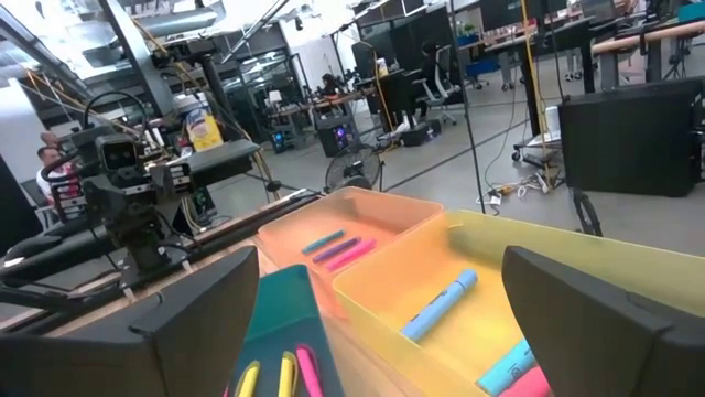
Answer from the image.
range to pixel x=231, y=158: 1018 mm.
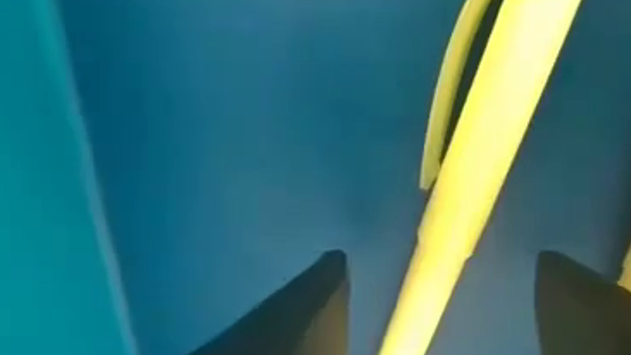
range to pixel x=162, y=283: 142 mm.
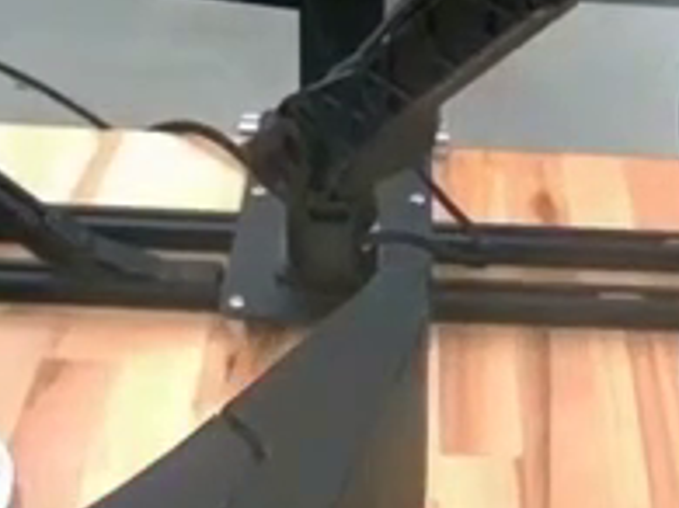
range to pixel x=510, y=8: 460 mm.
